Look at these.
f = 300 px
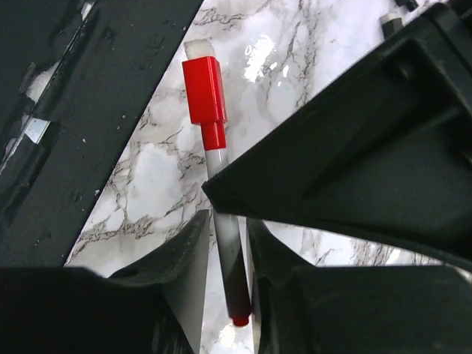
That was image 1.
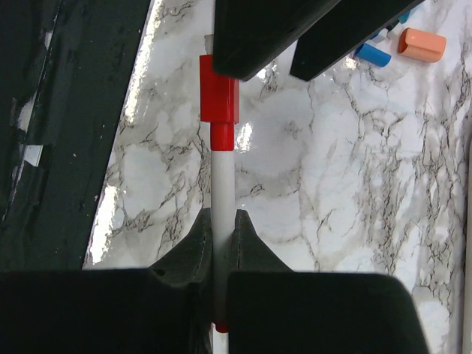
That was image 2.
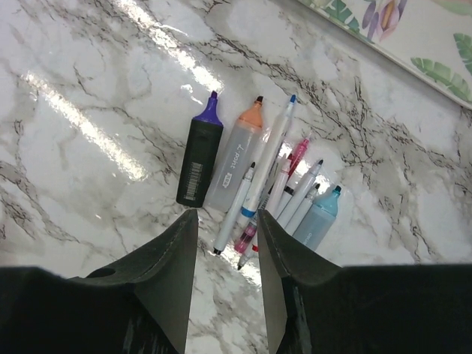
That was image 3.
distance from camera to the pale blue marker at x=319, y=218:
25.2 cm.
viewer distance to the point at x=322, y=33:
25.0 cm.
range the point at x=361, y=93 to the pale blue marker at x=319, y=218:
11.5 cm.
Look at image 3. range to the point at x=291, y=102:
24.9 cm.
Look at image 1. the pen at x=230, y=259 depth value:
11.4 cm.
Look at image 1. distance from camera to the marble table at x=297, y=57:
25.1 cm.
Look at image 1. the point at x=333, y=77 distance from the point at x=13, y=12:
24.1 cm.
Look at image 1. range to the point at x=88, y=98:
20.4 cm.
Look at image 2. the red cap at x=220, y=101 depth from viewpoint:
10.2 cm.
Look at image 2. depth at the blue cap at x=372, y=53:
25.9 cm.
